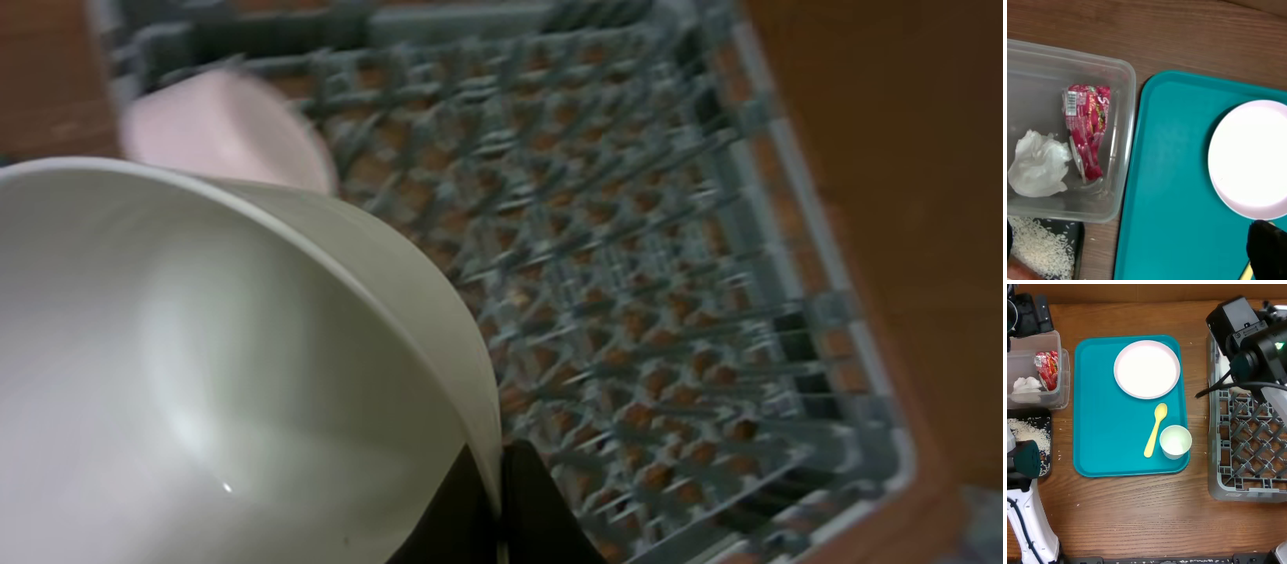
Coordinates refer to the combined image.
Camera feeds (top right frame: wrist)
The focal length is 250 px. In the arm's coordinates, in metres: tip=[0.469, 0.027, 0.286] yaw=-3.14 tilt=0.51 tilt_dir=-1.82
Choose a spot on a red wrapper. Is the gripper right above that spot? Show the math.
Red wrapper: pixel (1089, 128)
Where the gripper would land: (1103, 172)
Gap right in the picture ≈ -0.020 m
Gap up in the picture ≈ 0.061 m
Picture right, in the arm's axes = (cos(yaw), sin(yaw)) = (cos(-3.14), sin(-3.14)) = (-1.000, -0.002)
Picture up, in the arm's axes = (-sin(yaw), cos(yaw)) = (0.002, -1.000)
Move = gap right × picture right + gap up × picture up = -0.020 × (-1.000, -0.002) + 0.061 × (0.002, -1.000) = (0.020, -0.061) m
Goal = tip + move = (0.469, 0.027) + (0.020, -0.061) = (0.489, -0.034) m
Length of the move = √(0.020² + (-0.061)²) = 0.064 m
Lined up (within 0.02 m)? 0.064 ≥ 0.02, so no
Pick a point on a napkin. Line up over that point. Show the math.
Napkin: pixel (1040, 164)
Where the gripper would land: (1103, 172)
Gap right in the picture ≈ -0.079 m
Gap up in the picture ≈ 0.012 m
Picture right, in the arm's axes = (cos(yaw), sin(yaw)) = (cos(-3.14), sin(-3.14)) = (-1.000, -0.002)
Picture up, in the arm's axes = (-sin(yaw), cos(yaw)) = (0.002, -1.000)
Move = gap right × picture right + gap up × picture up = -0.079 × (-1.000, -0.002) + 0.012 × (0.002, -1.000) = (0.079, -0.012) m
Goal = tip + move = (0.469, 0.027) + (0.079, -0.012) = (0.548, 0.015) m
Length of the move = √(0.079² + (-0.012)²) = 0.080 m
Lined up already (within 0.02 m)? 0.080 ≥ 0.02, so no
